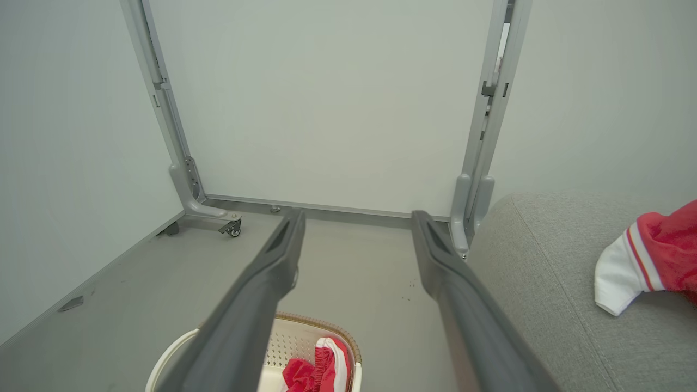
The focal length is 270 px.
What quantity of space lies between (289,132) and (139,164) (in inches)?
17.28

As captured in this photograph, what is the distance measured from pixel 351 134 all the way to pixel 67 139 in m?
0.687

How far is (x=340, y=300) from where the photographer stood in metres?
0.691

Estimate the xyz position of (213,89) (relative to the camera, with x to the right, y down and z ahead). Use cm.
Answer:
(-42.2, -33.8, 84.1)

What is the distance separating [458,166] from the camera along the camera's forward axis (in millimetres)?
796

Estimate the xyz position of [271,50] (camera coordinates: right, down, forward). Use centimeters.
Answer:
(-21.3, -41.3, 75.1)

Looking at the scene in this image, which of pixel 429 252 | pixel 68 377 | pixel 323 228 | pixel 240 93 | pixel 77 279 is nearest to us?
pixel 429 252

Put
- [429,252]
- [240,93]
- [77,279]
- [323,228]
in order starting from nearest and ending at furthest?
1. [429,252]
2. [77,279]
3. [240,93]
4. [323,228]

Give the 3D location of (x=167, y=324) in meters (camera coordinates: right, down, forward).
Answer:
(-0.438, 0.316, 0.642)

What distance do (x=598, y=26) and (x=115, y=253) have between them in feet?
4.340

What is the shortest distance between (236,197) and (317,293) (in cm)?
53.1

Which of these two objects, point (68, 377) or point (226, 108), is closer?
point (68, 377)

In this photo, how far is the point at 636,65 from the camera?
1.926 feet

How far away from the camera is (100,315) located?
0.666 metres

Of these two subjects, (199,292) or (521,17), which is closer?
(521,17)

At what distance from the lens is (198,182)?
1.024m

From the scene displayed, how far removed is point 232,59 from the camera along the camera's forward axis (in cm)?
78.5

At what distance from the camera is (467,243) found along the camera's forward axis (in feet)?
2.622

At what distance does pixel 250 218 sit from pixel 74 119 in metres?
0.578

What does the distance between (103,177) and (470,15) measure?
0.988 meters

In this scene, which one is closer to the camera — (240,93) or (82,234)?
(82,234)

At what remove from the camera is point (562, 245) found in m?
0.352

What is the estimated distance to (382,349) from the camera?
572mm
